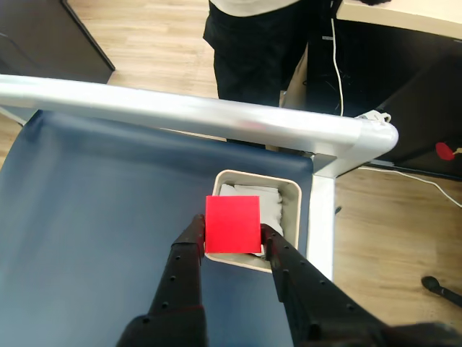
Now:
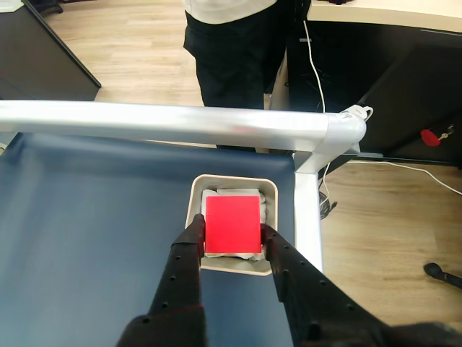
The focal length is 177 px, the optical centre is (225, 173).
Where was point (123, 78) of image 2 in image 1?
[137, 63]
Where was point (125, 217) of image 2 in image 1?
[140, 203]
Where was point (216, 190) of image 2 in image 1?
[234, 185]
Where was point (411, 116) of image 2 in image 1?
[429, 127]
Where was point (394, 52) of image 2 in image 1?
[421, 60]
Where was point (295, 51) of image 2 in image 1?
[316, 49]
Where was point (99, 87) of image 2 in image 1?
[113, 70]
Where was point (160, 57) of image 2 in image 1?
[176, 44]
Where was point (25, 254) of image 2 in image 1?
[40, 230]
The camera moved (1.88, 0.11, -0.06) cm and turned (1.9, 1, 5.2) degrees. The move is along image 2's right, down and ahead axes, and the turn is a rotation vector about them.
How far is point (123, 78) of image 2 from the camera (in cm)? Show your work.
In image 1: (137, 63)
Lens distortion: small
Without the rotation = (137, 63) rotated by (-1.9, -1, -5.2) degrees = (126, 78)
Disparity in x = 126 − 123 = 3 px, too small to triangulate
Depth by eye ≈ 137.9 cm
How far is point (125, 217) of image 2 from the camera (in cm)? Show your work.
In image 1: (140, 203)
Lens distortion: small
Without the rotation = (140, 203) rotated by (-1.9, -1, -5.2) degrees = (139, 217)
Disparity in x = 139 − 125 = 14 px
Pixels from centre = 139 − 225 = -86 px
Depth = (focal length × move right − pixels from centre × move ahead) ÷ disparity = (177 × 1.88 − (-86) × (-0.06)) ÷ 14 = (332.76 − 5.16) ÷ 14 = 327.6 ÷ 14 = 23.4 cm
